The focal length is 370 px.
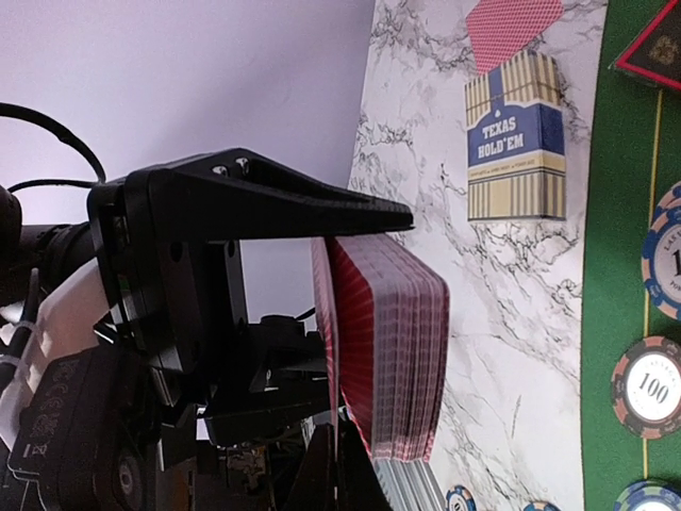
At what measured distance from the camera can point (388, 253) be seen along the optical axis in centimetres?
9.6

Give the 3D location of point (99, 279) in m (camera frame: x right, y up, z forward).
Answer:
(-0.078, -0.009, 0.106)

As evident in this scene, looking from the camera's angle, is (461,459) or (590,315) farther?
(461,459)

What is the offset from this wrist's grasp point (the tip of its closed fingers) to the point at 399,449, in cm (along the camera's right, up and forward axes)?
(1.8, -0.5, 0.1)

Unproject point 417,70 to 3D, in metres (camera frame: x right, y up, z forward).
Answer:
(0.082, 0.174, 0.316)

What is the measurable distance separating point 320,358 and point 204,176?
97mm

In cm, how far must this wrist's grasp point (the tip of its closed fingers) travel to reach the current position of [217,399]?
6.0

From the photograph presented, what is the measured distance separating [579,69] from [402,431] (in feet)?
0.599

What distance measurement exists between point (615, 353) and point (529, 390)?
0.065 m

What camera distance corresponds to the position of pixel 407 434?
0.092 m

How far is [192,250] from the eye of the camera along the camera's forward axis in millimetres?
119

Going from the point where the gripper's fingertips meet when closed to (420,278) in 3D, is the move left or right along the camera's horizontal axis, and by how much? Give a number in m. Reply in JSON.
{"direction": "right", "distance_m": 0.019}

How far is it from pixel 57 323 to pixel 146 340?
1.33 inches

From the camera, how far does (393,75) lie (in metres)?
0.373

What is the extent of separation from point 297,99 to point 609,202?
17.99 inches

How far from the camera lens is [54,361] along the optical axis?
7.1 cm

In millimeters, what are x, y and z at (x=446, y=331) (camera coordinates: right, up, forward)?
(26, -18, 80)

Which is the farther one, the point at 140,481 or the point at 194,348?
the point at 194,348

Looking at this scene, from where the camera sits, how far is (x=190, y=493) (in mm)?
2716

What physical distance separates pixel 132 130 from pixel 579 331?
57.9 cm

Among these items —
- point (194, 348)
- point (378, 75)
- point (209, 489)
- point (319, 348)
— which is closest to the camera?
point (194, 348)

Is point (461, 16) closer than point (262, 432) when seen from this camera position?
No

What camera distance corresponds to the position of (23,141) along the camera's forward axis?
0.430 meters

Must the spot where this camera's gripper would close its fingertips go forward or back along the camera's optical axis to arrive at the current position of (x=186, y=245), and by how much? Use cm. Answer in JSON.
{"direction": "forward", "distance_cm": 2.1}

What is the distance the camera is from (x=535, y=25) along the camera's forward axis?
0.535 feet

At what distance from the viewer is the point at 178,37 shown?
42.0 cm

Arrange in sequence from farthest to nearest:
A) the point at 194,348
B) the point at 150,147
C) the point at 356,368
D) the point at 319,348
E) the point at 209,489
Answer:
1. the point at 209,489
2. the point at 150,147
3. the point at 319,348
4. the point at 194,348
5. the point at 356,368
